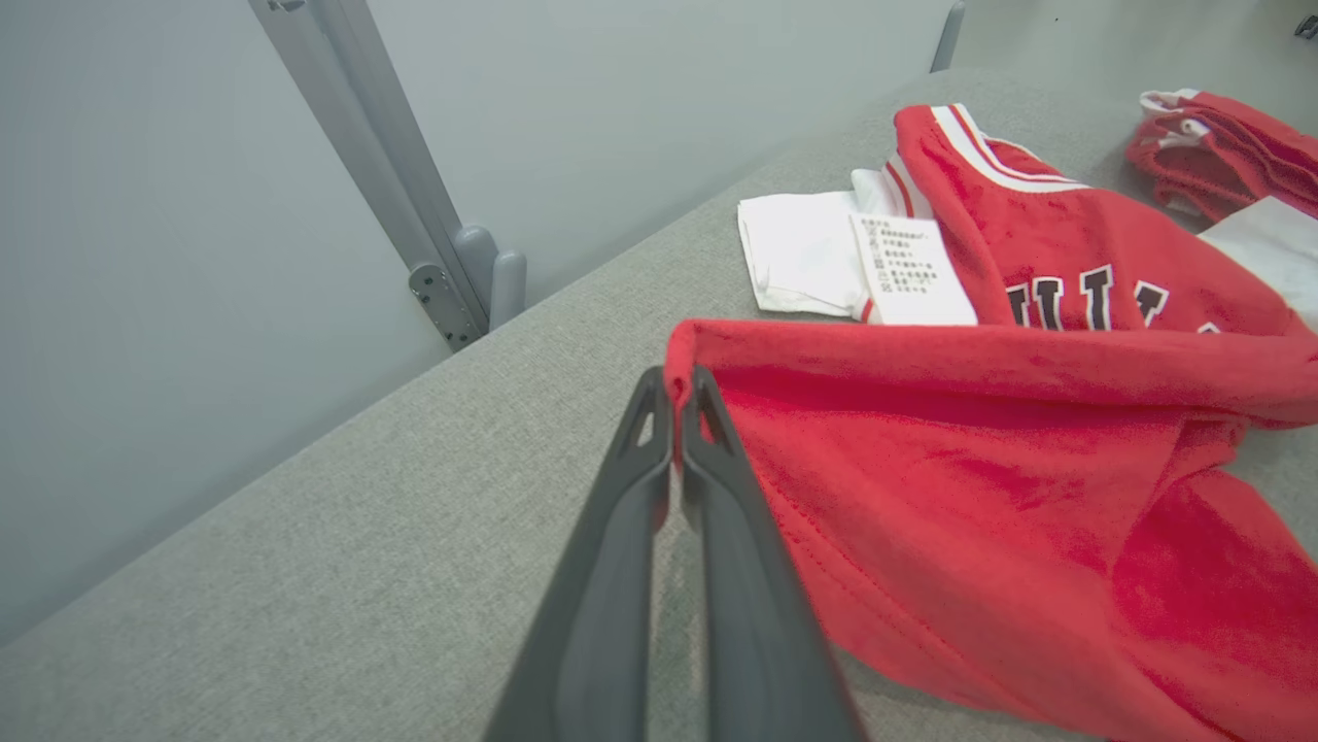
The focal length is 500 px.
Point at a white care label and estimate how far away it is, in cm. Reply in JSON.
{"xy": [912, 281], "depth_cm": 24.2}
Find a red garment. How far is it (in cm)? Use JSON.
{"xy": [1206, 135], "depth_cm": 26.3}
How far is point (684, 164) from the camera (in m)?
0.691
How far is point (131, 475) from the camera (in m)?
0.430
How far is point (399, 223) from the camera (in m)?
0.476
